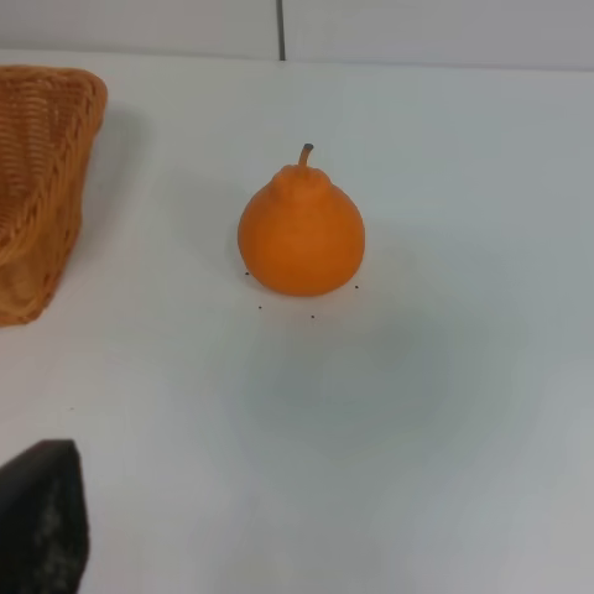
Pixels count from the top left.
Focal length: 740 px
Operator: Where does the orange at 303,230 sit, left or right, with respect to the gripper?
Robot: left
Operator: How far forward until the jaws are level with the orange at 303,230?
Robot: 343 millimeters
